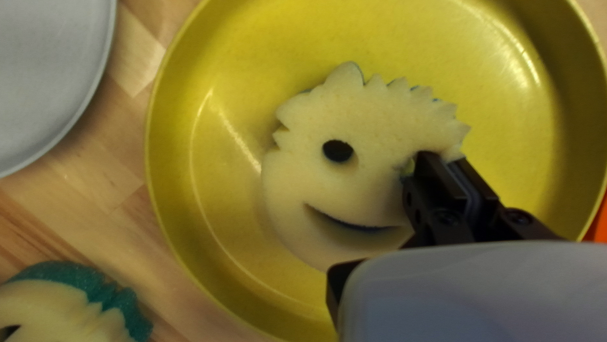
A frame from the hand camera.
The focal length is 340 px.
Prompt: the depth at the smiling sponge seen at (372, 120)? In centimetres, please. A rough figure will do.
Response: Approximately 14 cm

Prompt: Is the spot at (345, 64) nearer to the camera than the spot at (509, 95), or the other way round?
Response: The spot at (345, 64)

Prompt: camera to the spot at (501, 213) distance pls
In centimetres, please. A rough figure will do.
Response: Approximately 11 cm

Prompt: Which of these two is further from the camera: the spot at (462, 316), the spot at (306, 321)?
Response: The spot at (306, 321)

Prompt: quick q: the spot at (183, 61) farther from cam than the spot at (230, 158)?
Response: No

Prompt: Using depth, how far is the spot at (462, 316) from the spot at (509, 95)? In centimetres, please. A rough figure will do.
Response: Approximately 17 cm

